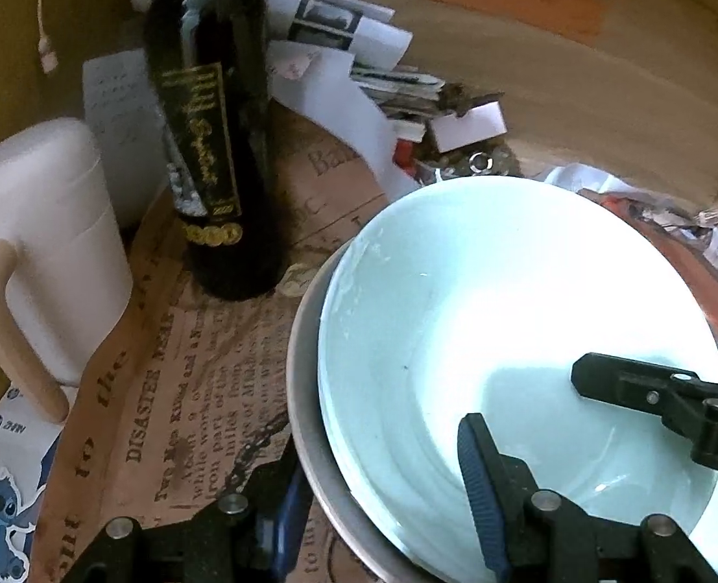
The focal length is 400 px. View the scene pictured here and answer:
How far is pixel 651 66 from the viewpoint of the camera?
0.333 meters

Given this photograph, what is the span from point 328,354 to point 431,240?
0.213ft

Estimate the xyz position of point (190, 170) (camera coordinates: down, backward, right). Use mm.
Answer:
(-69, -204, -96)

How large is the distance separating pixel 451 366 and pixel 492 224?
0.059m

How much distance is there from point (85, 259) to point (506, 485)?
20.0 cm

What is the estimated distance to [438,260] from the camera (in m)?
0.148

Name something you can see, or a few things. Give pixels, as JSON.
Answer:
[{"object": "dark glass wine bottle", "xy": [209, 131]}]

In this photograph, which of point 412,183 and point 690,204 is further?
point 690,204

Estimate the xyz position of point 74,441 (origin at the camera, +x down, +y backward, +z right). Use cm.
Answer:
(7.2, -15.4, -14.7)

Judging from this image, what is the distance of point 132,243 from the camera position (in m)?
0.254

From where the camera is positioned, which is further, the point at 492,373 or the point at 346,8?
the point at 346,8

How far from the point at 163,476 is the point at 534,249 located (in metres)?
0.210

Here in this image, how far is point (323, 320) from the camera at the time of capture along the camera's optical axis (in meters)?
0.103

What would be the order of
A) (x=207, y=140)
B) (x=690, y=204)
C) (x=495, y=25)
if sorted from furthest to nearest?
1. (x=690, y=204)
2. (x=495, y=25)
3. (x=207, y=140)

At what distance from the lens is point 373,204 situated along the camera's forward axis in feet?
0.964

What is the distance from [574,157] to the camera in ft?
1.440

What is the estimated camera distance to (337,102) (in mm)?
269

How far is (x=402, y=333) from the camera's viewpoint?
0.142 metres
